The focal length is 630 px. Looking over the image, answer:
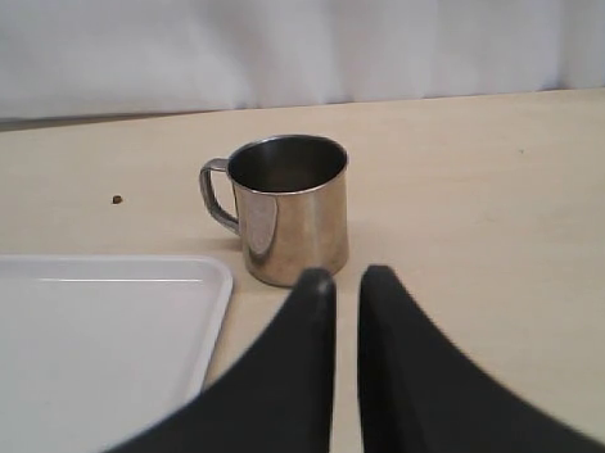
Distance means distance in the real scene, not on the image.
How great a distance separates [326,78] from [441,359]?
0.62 m

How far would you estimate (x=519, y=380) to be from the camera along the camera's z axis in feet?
1.18

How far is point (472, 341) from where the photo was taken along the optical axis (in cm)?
38.5

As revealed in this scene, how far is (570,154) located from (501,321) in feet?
0.80

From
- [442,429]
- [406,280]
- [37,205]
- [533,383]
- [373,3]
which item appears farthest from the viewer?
[373,3]

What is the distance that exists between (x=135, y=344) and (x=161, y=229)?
0.422ft

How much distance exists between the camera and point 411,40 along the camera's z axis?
648 millimetres

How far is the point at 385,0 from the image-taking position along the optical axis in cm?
61.9

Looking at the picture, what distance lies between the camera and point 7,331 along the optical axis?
42.4 centimetres

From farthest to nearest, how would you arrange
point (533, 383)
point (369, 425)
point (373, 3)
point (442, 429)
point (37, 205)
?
point (373, 3), point (37, 205), point (533, 383), point (369, 425), point (442, 429)

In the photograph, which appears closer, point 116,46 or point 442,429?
point 442,429

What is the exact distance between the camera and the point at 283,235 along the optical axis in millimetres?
415

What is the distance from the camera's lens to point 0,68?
65.5cm

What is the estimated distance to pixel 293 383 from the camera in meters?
0.08

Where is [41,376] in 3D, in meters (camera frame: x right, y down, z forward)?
(-0.153, 0.087, 0.390)

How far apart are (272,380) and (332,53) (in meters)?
0.61

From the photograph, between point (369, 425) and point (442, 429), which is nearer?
point (442, 429)

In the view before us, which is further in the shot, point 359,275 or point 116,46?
point 116,46

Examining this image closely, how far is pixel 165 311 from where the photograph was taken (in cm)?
42.9

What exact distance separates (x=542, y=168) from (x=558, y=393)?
0.26 m

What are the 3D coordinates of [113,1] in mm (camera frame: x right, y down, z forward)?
(-187, -222, 619)

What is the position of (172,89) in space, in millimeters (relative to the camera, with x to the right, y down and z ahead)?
(-141, -149, 682)

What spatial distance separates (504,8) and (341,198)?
1.123ft
